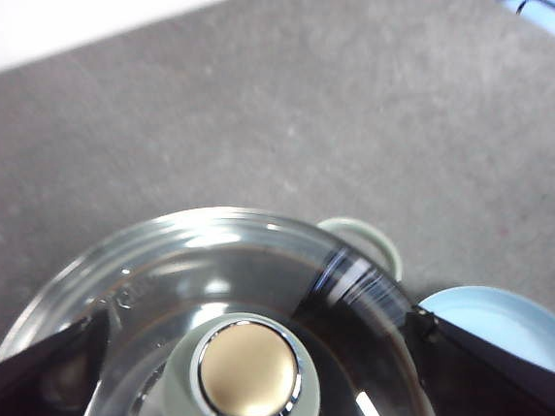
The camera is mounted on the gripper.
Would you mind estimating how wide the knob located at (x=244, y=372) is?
3.9 centimeters
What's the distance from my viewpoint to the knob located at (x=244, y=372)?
17.9 centimeters
